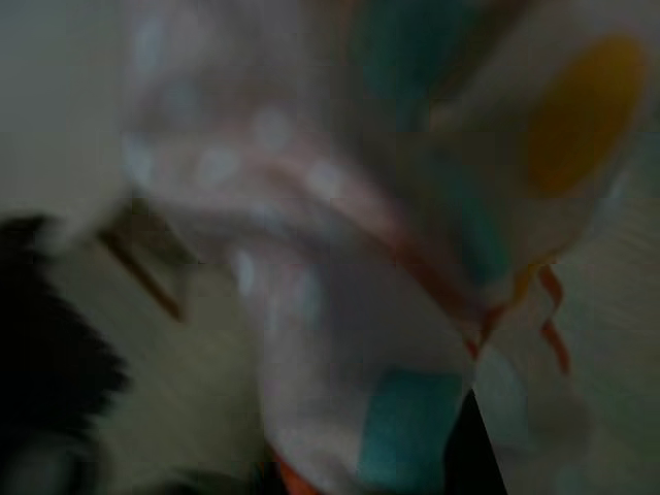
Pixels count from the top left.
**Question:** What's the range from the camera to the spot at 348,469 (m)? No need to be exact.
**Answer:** 0.06 m

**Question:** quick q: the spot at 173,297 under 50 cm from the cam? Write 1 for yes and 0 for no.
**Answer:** 0

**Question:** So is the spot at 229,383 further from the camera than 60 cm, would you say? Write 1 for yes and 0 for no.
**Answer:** 1

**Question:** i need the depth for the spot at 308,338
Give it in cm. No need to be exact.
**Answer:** 6 cm

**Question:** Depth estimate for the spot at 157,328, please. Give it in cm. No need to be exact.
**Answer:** 86 cm

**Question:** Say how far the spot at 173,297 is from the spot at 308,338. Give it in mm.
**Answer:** 846 mm

